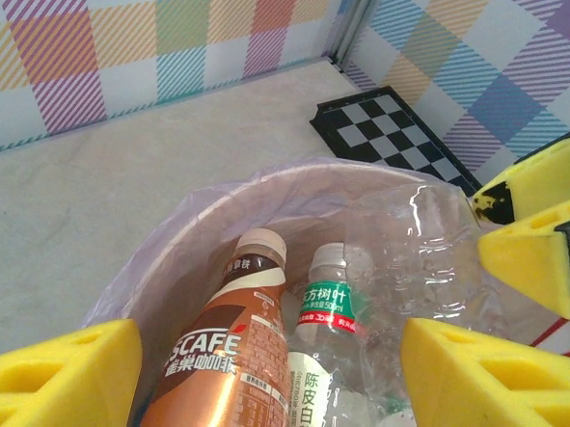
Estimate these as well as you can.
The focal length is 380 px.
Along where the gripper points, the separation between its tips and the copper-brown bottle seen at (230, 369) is 0.036 m.
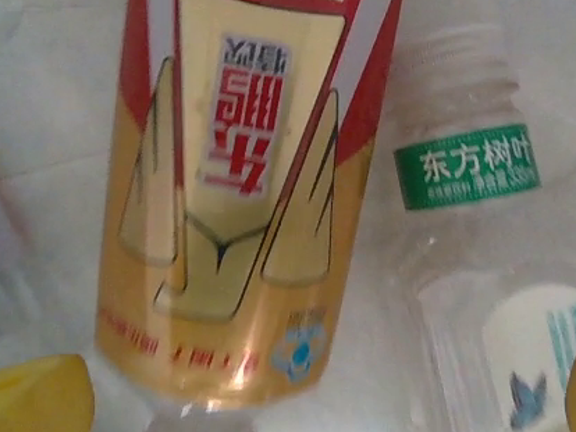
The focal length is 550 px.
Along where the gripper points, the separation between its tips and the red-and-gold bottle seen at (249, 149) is 0.041 m.
